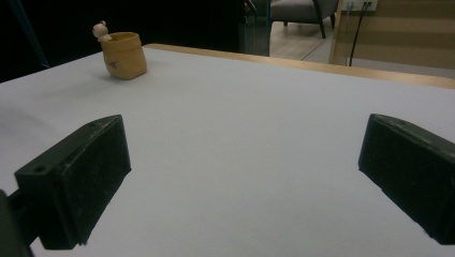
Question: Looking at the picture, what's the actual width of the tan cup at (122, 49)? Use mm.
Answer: About 76mm.

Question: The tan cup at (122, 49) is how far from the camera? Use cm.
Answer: The depth is 43.9cm.

